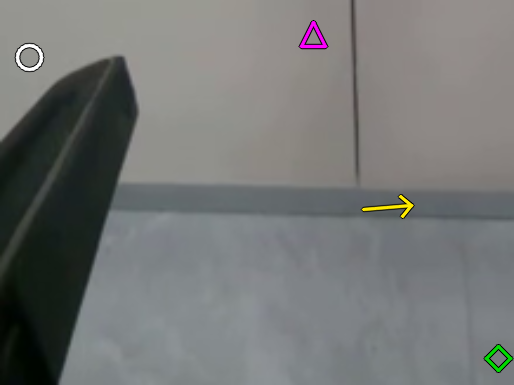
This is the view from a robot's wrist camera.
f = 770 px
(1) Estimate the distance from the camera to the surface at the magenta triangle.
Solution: 69.2 cm
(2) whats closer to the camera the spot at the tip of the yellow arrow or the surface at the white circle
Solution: The surface at the white circle
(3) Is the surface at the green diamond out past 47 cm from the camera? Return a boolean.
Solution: True
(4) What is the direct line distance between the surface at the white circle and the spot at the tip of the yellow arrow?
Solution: 47.3 cm
